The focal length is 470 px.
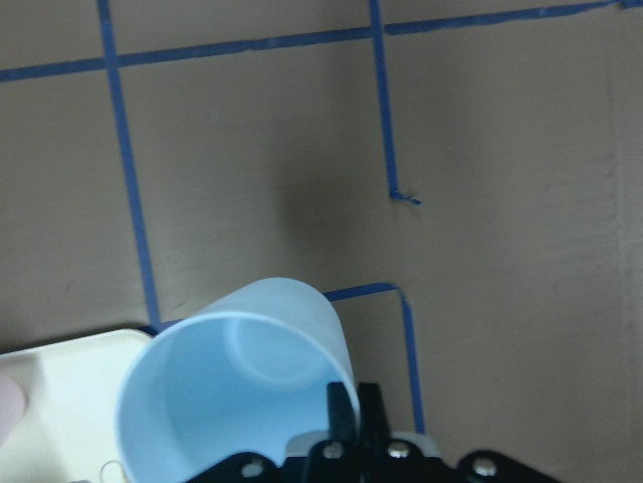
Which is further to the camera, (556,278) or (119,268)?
(556,278)

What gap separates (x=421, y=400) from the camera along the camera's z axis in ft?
1.57

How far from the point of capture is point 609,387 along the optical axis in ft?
1.67

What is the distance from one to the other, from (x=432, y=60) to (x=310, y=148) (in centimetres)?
14.4

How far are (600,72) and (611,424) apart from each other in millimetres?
376

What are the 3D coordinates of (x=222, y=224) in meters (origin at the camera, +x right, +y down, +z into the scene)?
(-0.095, -0.017, 0.435)

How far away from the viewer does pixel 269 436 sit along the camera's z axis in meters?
0.19

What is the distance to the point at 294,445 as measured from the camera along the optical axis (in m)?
0.12

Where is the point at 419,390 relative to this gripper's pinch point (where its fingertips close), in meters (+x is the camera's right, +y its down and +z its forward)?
(0.085, 0.093, 0.317)

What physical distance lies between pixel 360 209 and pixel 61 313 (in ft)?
0.95

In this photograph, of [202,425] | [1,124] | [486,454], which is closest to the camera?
[486,454]

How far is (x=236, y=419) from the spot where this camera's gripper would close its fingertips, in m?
0.06

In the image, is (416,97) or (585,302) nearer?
(416,97)

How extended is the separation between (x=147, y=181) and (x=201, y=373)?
0.28 m

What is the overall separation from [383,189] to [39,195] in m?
0.31

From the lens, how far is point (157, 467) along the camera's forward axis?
0.507 feet

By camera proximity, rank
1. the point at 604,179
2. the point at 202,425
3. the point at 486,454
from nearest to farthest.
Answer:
the point at 486,454 → the point at 202,425 → the point at 604,179

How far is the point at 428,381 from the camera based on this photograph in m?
0.48

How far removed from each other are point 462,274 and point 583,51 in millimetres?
253

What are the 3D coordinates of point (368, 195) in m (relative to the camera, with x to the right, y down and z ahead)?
(0.043, -0.046, 0.451)

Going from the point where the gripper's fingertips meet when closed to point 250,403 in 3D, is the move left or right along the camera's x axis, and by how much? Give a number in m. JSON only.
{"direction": "left", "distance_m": 0.044}

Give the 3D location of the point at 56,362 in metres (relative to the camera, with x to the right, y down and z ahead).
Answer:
(-0.243, 0.108, 0.423)

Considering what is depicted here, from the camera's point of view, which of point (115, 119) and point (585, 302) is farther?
point (585, 302)

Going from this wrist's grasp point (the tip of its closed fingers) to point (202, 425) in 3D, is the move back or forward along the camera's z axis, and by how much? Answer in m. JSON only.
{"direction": "forward", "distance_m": 0.019}

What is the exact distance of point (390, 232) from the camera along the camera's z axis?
0.46 m

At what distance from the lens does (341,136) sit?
1.451 ft

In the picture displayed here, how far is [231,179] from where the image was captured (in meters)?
0.43
